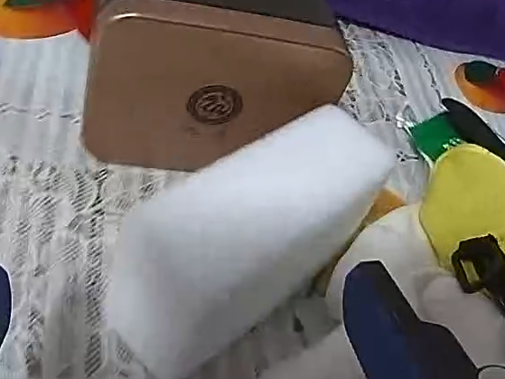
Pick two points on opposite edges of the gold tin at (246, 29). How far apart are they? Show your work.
Actual span ≈ 7.6 cm
Endpoints: (97, 9), (346, 44)
Span in the image = √((346 − 97)² + (44 − 9)²) = 251 px
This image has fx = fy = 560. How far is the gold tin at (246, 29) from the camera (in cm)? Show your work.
Depth = focal length × actual span ÷ span in the image = 560 × 7.6 ÷ 251 = 17.0 cm
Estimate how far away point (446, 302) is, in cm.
14.2
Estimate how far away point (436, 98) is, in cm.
26.5
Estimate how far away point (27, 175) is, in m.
0.180
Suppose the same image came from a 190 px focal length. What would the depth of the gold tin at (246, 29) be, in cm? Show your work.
Depth = focal length × actual span ÷ span in the image = 190 × 7.6 ÷ 251 = 5.8 cm
